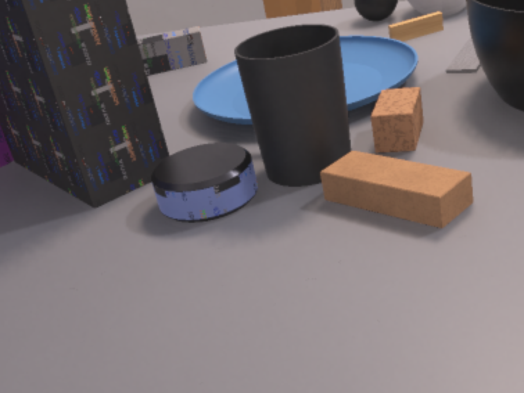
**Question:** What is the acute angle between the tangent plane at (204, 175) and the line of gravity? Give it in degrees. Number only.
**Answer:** 88

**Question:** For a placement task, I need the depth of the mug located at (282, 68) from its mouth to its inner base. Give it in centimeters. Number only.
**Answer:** 11

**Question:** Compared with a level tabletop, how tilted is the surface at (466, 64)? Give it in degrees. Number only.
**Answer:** 2

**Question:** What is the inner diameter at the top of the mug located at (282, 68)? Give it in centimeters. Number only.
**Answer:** 8

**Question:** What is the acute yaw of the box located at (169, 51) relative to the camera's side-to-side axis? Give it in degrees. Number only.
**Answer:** 7

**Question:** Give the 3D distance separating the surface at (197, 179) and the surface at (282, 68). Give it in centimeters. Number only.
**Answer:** 11

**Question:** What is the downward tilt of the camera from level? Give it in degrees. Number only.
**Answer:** 26

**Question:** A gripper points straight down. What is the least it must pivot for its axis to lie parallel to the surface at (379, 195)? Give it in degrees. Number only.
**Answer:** 0

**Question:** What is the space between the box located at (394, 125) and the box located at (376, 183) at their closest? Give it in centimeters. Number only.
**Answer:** 5

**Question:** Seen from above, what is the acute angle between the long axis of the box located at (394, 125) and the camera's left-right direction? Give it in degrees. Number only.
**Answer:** 74

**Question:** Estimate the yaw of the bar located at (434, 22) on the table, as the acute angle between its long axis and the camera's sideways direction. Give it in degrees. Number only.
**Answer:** 17

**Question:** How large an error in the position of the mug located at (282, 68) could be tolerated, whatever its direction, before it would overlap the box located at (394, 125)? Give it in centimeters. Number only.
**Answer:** 2

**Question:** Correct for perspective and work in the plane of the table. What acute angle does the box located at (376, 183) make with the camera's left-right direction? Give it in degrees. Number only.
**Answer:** 44

